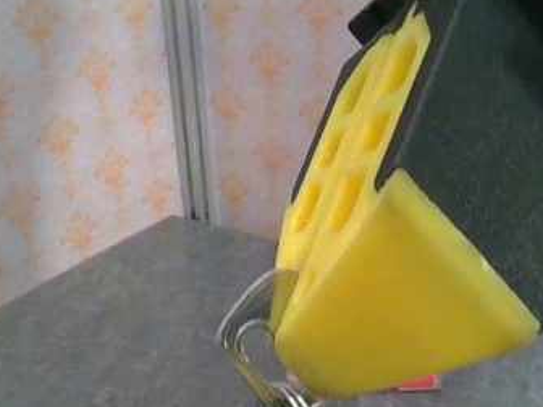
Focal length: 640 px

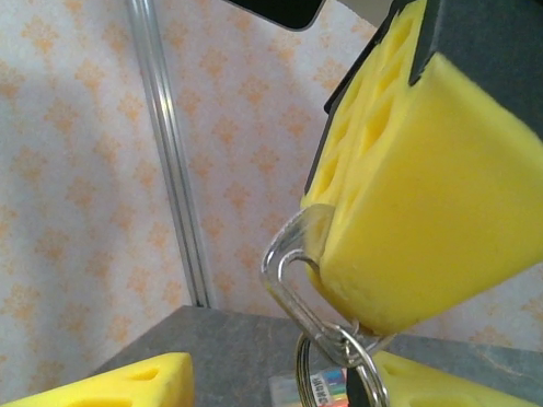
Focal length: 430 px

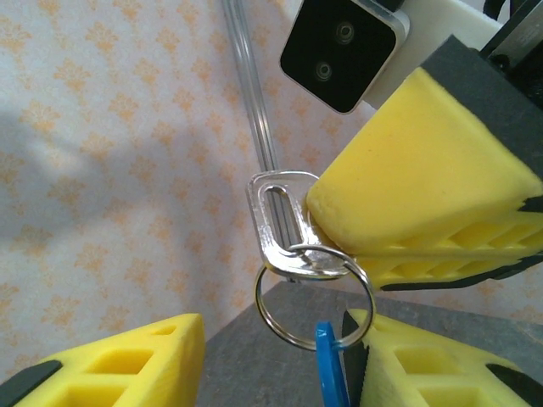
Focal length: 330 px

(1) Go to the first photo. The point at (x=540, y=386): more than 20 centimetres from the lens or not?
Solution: yes
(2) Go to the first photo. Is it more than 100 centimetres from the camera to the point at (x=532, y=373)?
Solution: no
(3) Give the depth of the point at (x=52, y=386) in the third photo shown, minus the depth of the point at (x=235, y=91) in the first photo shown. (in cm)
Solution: -81.3
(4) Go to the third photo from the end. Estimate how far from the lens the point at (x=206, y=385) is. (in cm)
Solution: 56.3
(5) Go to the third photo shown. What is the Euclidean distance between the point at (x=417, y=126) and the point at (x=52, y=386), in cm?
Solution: 8.2
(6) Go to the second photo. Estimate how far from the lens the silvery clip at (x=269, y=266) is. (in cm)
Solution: 6.7
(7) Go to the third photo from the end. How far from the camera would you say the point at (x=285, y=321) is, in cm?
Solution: 10.4
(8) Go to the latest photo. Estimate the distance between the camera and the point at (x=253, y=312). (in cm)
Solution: 83.4
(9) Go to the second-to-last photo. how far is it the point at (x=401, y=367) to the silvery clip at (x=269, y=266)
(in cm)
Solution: 3.5
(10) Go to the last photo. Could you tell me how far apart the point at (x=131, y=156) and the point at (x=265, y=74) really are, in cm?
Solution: 40.4
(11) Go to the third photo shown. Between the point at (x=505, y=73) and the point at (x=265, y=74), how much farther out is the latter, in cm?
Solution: 74.1
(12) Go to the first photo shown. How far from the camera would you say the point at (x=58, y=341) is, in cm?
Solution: 63.8
